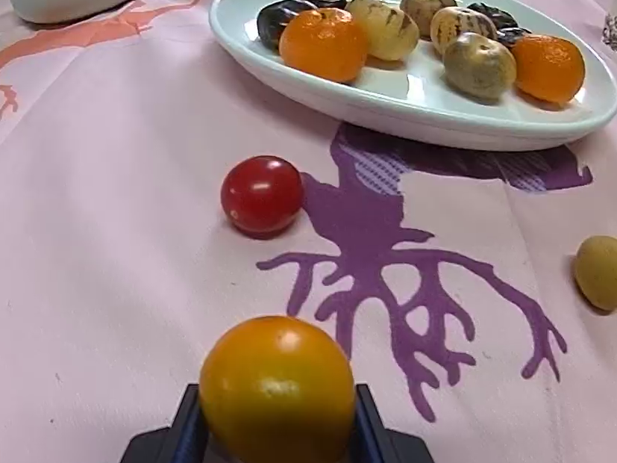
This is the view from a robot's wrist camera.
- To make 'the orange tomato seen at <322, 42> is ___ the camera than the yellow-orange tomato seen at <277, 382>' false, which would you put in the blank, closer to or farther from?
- closer to
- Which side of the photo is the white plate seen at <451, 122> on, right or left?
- right
